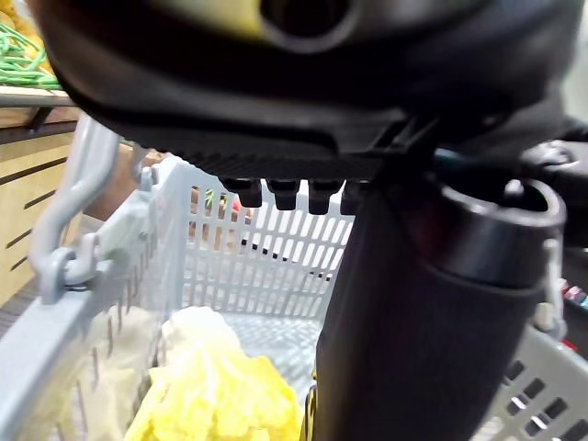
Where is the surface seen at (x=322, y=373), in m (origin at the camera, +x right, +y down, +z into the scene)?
(0.005, 0.039, 0.078)

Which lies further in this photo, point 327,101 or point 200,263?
point 200,263

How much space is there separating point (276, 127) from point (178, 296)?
304 millimetres

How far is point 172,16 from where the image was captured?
0.04 metres

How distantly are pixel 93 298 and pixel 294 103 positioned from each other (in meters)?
0.13

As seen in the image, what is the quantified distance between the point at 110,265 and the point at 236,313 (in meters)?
0.22

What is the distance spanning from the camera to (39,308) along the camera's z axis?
101mm

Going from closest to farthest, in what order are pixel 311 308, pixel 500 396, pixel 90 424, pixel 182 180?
pixel 90 424 < pixel 500 396 < pixel 182 180 < pixel 311 308

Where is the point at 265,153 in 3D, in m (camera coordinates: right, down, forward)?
(-0.009, -0.017, 0.058)

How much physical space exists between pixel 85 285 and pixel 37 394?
0.144ft

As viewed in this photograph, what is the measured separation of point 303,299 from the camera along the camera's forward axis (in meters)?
0.34

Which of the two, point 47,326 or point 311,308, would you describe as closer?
point 47,326

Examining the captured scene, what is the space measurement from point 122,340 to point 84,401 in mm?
45

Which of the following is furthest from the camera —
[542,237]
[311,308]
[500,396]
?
[311,308]

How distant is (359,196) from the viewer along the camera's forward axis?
4.21 inches

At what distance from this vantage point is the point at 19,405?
76 millimetres

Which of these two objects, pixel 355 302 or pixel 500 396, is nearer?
pixel 355 302

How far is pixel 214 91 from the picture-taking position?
1.75 inches

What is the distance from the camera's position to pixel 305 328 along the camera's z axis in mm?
345

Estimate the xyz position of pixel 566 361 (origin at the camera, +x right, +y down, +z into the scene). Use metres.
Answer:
(0.165, 0.080, 0.170)

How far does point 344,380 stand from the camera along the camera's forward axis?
6.6 cm

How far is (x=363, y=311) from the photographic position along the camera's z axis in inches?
2.36

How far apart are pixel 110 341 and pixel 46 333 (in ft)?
0.24
